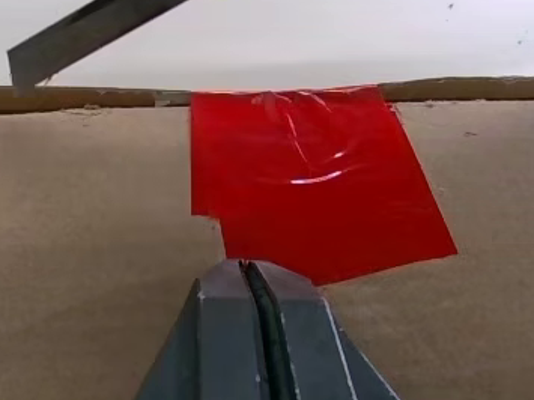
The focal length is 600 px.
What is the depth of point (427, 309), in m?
0.108
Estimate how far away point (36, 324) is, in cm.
10.1
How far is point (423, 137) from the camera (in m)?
0.137
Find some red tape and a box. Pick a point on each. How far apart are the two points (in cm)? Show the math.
Red tape: pixel (312, 181), depth ≈ 12.7 cm
Box: pixel (528, 348), depth ≈ 10.3 cm
Offset in the image plane ≈ 4.7 cm
Depth offset = 12.7 - 10.3 = 2.4 cm
Total distance = √(offset in the image plane² + depth offset²) = √(4.7² + 2.4²) = 5.3 cm
